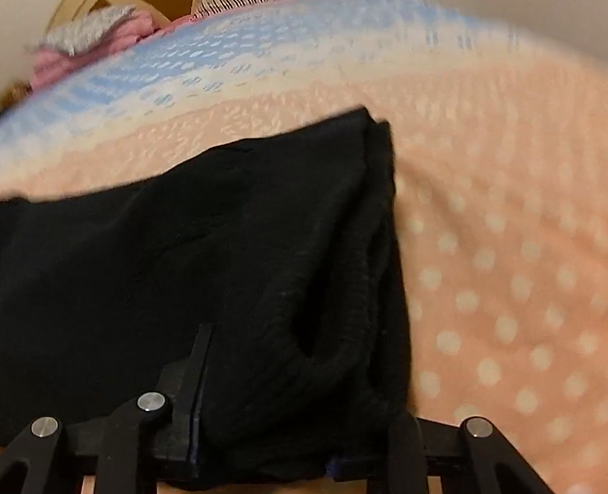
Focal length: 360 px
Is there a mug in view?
No, there is no mug in view.
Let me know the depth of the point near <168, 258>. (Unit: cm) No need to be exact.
approx. 14 centimeters
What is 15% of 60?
15% of 60 is 9.
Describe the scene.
A piece of black fabric, probably a folded garment, lies on peach-orange bedding with pale dots. The gripper's dark jaws are at the bottom edge. Further back are a blue and white patterned area and some pink and grey fabric.
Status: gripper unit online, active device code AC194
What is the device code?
AC194
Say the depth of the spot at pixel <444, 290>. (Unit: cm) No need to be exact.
approx. 14 centimeters
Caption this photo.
Black folded fabric on dotted bedding
